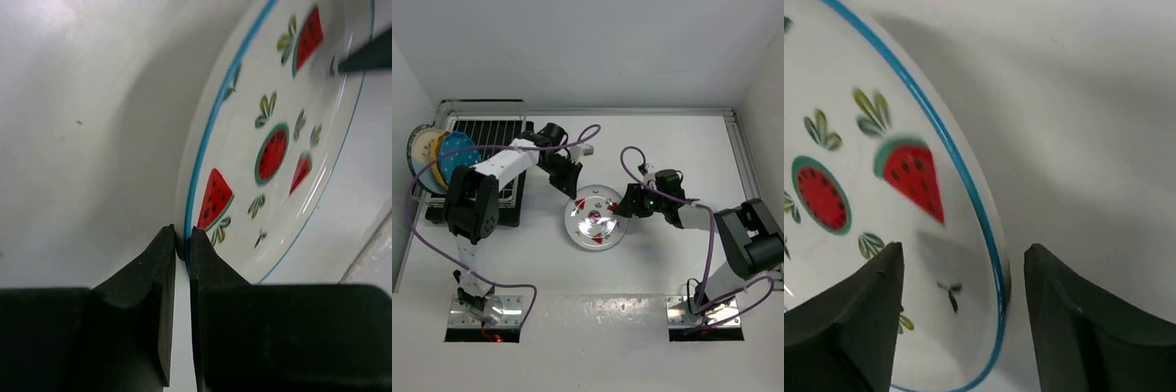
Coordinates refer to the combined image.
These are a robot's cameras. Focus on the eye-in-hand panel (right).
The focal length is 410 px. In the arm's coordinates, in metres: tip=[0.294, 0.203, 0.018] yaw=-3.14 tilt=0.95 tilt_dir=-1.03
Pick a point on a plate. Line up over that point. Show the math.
Plate: pixel (819, 147)
Where the gripper would land: (1009, 239)
Error right in the picture: about -0.074 m
Error up in the picture: about 0.039 m
Picture right, in the arm's axes = (cos(yaw), sin(yaw)) = (cos(-3.14), sin(-3.14)) = (-1.000, -0.002)
Picture up, in the arm's axes = (-sin(yaw), cos(yaw)) = (0.002, -1.000)
Move = error right * picture right + error up * picture up = -0.074 * (-1.000, -0.002) + 0.039 * (0.002, -1.000) = (0.074, -0.039) m
Target = tip + move = (0.294, 0.203) + (0.074, -0.039) = (0.368, 0.164) m
Distance to move = sqrt(0.074^2 + (-0.039)^2) = 0.084 m
Lined up before moving (within 0.02 m)? 0.084 >= 0.02, so no
